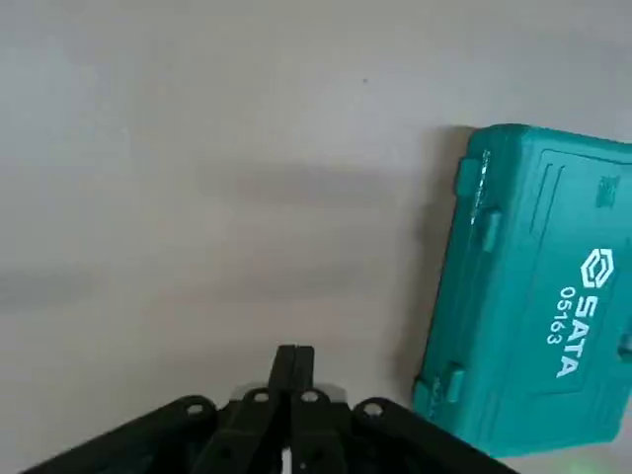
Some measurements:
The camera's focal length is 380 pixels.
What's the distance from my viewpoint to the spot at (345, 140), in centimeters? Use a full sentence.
The z-distance from the camera to the spot at (345, 140) is 33.4 centimeters.
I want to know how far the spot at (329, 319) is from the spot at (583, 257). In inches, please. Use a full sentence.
The Euclidean distance from the spot at (329, 319) to the spot at (583, 257) measures 9.8 inches.
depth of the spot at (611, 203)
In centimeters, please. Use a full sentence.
The z-distance from the camera to the spot at (611, 203) is 35.4 centimeters.
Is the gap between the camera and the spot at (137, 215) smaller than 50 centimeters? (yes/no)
Yes.
